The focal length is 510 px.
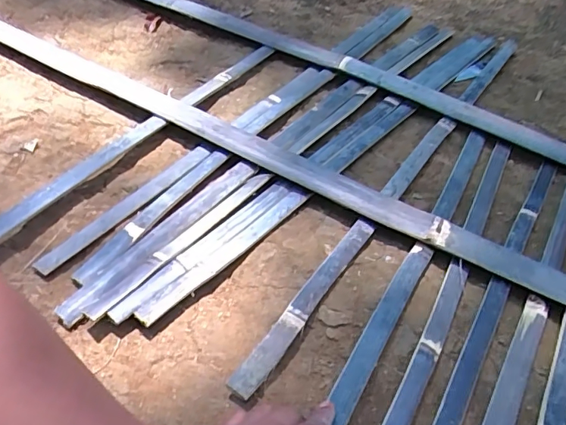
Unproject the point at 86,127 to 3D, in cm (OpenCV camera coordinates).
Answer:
(-28.8, -12.5, 74.3)

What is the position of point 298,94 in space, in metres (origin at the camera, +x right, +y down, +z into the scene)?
(0.024, -0.190, 0.817)

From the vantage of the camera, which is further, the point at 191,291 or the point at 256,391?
the point at 191,291

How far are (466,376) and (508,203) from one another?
296mm

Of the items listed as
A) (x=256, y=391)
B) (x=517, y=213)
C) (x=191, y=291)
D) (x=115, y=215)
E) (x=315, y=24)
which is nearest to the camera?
(x=256, y=391)

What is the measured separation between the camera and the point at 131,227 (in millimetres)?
605

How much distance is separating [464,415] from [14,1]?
3.496ft

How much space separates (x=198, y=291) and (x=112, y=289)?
90mm

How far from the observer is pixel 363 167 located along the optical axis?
2.418ft

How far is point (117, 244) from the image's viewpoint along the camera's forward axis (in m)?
0.592

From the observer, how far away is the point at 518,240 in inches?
25.22

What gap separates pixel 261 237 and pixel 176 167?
165mm

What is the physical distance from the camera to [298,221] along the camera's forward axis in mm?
645

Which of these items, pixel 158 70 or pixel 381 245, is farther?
pixel 158 70

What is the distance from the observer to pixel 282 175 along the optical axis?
67.1 centimetres

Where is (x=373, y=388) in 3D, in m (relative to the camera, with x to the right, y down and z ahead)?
(0.089, 0.174, 0.499)

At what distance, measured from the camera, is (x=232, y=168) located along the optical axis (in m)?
0.684

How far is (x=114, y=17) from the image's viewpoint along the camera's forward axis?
0.988 m

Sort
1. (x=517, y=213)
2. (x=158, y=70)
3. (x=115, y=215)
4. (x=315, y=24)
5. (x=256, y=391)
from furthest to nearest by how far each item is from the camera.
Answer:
(x=315, y=24) > (x=158, y=70) > (x=517, y=213) > (x=115, y=215) > (x=256, y=391)

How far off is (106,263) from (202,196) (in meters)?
0.146

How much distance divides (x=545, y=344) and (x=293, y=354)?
272mm

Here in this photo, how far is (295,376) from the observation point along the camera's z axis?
507mm

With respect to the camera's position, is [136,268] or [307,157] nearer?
[136,268]
